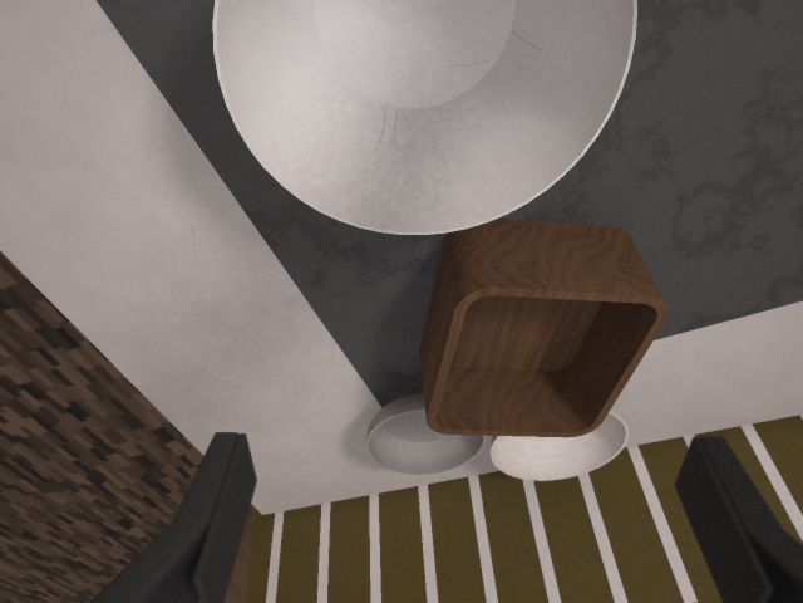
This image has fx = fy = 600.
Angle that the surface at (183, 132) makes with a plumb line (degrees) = 86
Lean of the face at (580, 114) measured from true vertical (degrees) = 23
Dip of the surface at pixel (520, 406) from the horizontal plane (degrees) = 90
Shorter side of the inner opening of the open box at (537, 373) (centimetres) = 13.0
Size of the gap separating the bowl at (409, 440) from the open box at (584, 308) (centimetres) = 1.7
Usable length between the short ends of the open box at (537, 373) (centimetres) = 15.0
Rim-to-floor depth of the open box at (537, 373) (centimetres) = 6.5
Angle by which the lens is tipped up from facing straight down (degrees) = 45
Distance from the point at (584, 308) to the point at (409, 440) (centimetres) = 22.9
